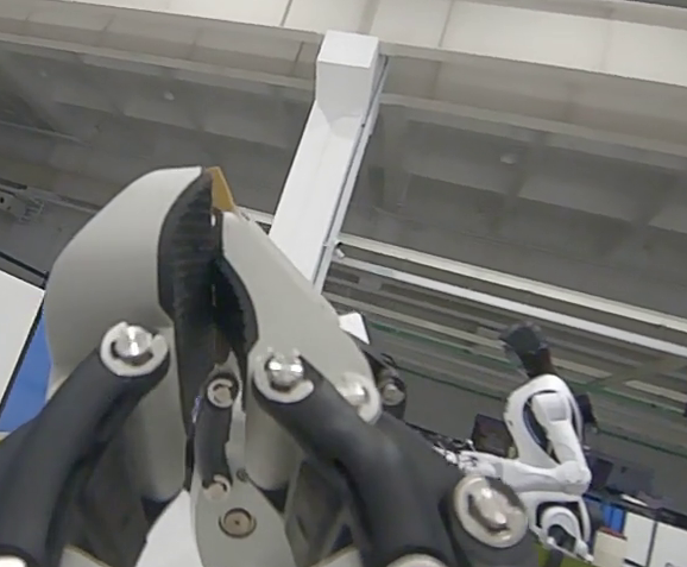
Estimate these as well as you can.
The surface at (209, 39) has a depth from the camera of 7.73 metres.
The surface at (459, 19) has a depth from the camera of 7.04 metres.
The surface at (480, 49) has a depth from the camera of 6.93 metres.
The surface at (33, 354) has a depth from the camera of 3.42 metres.
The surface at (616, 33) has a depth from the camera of 6.91 metres.
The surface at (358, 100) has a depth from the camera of 7.21 metres.
